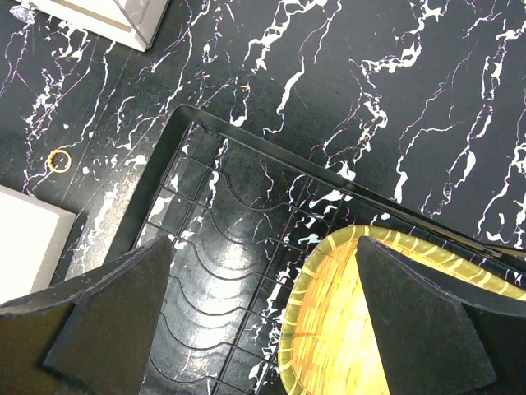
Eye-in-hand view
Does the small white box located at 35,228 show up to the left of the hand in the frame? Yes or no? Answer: yes
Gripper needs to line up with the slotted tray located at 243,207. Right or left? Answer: left
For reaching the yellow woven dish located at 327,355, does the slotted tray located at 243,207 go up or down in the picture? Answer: down
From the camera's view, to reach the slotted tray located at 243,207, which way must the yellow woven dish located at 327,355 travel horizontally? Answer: left
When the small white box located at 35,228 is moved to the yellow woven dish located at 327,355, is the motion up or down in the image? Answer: down
